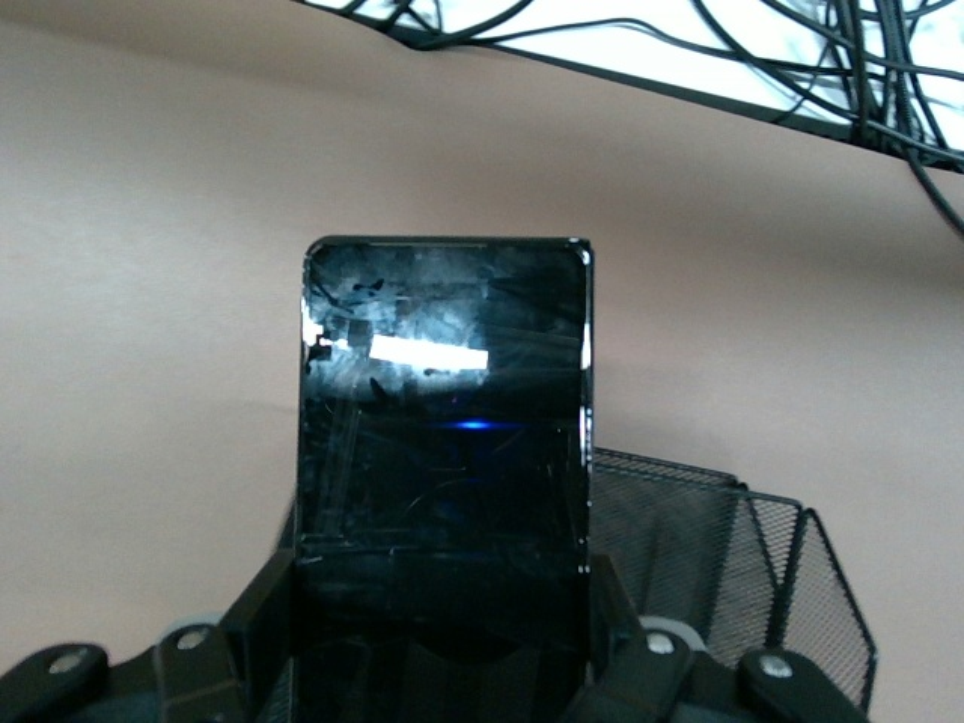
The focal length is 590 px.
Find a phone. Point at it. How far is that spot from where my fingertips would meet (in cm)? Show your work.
Where the fingertips would meet: pixel (447, 576), depth ≈ 16.4 cm
Phone: pixel (446, 437), depth ≈ 14.6 cm
Ahead = object depth − fingertip depth = 14.6 − 16.4 = -1.8 cm
Right of the fingertips ≈ 0.1 cm
Down from the fingertips ≈ -4.1 cm
Total distance = √(ahead² + right² + down²) = √((-1.8)² + 0.1² + (-4.1)²) = 4.5 cm
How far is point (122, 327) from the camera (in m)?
0.314
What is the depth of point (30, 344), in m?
0.308
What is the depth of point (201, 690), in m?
0.094
